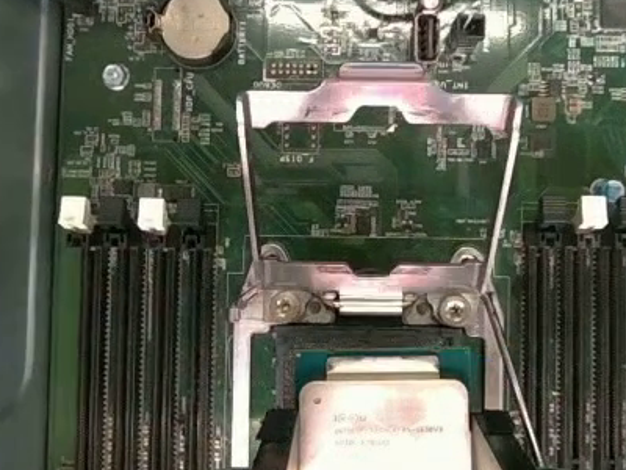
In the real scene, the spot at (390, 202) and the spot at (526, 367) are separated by 60 mm, point to point.
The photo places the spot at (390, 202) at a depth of 176 mm.
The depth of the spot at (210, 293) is 178 mm.
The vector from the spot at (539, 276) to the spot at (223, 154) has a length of 96 mm.
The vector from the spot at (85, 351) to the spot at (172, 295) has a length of 29 mm.
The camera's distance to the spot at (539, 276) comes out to 172 mm.
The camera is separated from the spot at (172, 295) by 178 mm.
